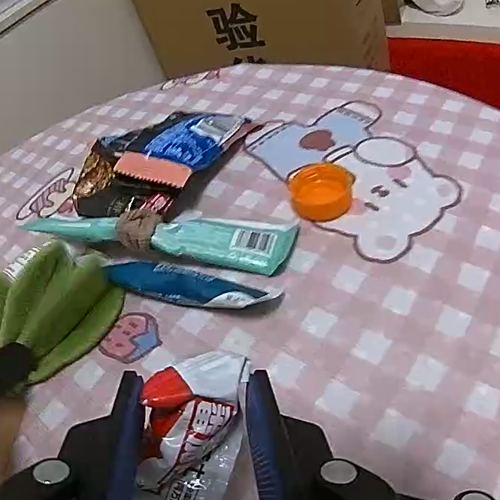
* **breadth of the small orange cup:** 0.03 m
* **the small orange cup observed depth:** 0.21 m
